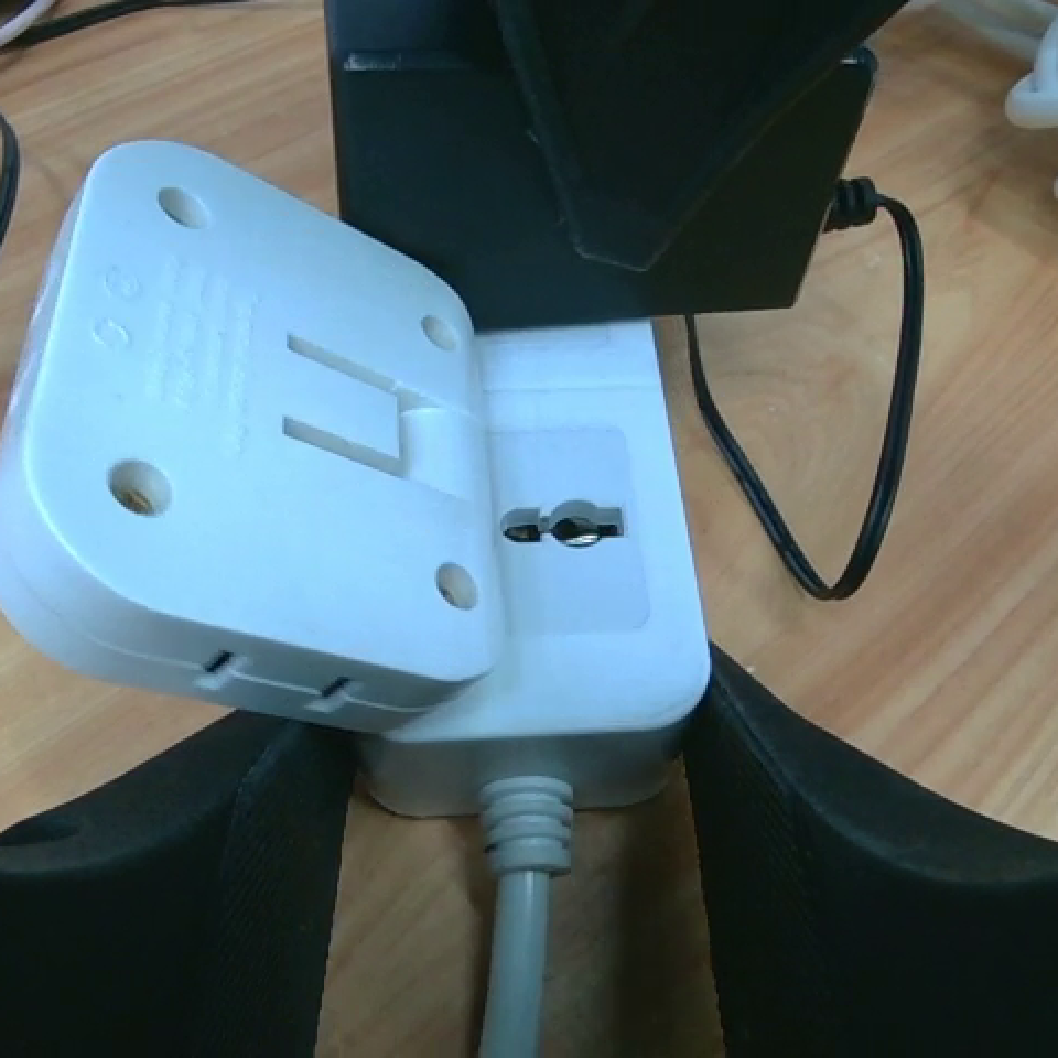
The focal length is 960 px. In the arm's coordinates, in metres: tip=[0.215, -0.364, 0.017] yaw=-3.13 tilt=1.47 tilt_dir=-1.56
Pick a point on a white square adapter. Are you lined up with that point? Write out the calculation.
White square adapter: at (333, 519)
Spot straight below the gripper: (530, 657)
Offset right in the picture ≈ -0.023 m
Offset up in the picture ≈ -0.011 m (as if seen from straight overhead; perspective puts the point's pixel above the landing spot)
Picture right, in the arm's axes = (cos(yaw), sin(yaw)) = (cos(-3.13), sin(-3.13)) = (-1.000, -0.012)
Picture up, in the arm's axes = (-sin(yaw), cos(yaw)) = (0.012, -1.000)
Move = offset right × picture right + offset up × picture up = -0.023 × (-1.000, -0.012) + (-0.011) × (0.012, -1.000) = (0.023, 0.011) m
New position = tip + move = (0.215, -0.364) + (0.023, 0.011) = (0.238, -0.353) m
Length of the move = √(0.023² + 0.011²) = 0.025 m
Lined up (within 0.02 m)? 0.025 ≥ 0.02, so no
